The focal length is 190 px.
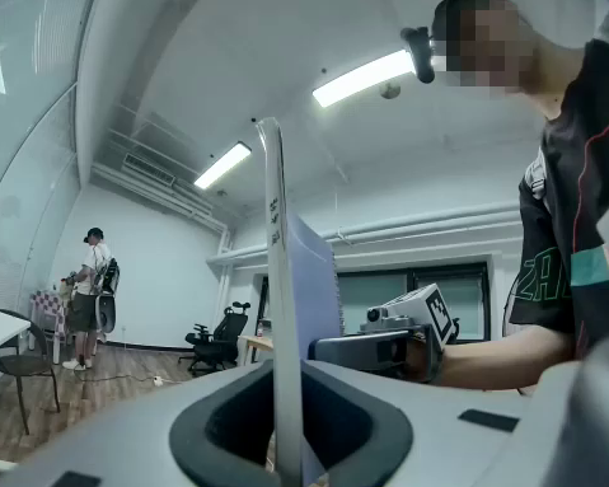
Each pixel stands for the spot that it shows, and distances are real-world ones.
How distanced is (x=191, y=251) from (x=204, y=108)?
272.1cm

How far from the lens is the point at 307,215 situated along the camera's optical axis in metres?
3.197

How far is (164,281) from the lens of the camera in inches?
119.77

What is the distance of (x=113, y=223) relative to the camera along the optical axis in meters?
2.417

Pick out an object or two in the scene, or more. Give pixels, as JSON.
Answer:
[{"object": "chair", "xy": [26, 368]}]

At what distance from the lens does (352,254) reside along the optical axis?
252.6 cm

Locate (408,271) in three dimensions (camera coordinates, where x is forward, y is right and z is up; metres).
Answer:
(2.403, 1.386, -0.350)

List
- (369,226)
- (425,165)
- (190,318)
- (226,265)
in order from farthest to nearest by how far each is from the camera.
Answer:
(226,265) → (190,318) → (425,165) → (369,226)

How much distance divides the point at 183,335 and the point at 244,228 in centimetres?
261.9

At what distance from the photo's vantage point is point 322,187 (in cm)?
321.8

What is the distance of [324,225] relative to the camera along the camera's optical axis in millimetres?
2938

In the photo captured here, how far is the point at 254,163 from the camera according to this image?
3.071 meters

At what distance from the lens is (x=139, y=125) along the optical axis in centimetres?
205.8

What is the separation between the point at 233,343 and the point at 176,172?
3.327 m

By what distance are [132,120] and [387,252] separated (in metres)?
4.120

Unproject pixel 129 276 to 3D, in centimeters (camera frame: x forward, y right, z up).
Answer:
(252.0, -305.9, -52.9)

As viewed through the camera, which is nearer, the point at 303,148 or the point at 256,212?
the point at 303,148

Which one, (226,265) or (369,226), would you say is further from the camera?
(226,265)
